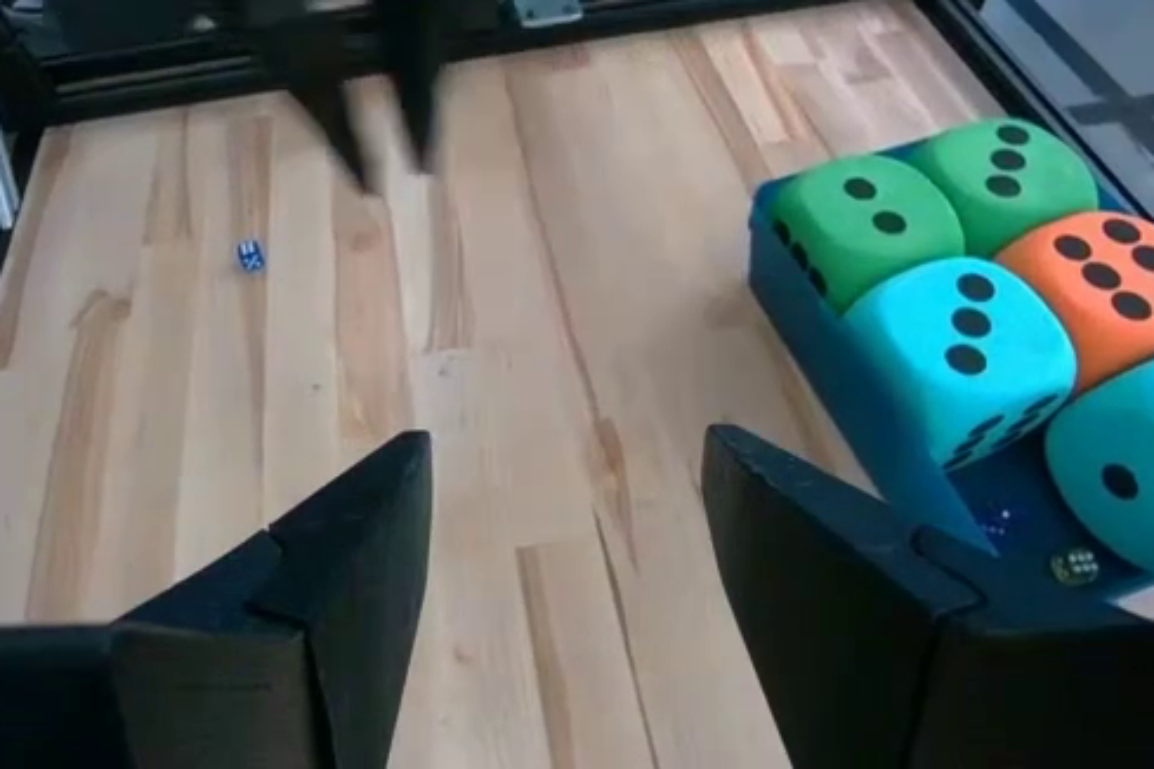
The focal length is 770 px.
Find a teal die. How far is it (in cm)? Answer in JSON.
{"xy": [956, 331], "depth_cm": 35.2}
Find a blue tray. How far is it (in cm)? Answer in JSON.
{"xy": [994, 505], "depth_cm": 38.0}
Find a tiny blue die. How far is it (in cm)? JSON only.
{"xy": [248, 251], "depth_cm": 52.0}
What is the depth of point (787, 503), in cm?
8.1
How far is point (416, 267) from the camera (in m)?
0.506
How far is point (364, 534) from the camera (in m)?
0.073
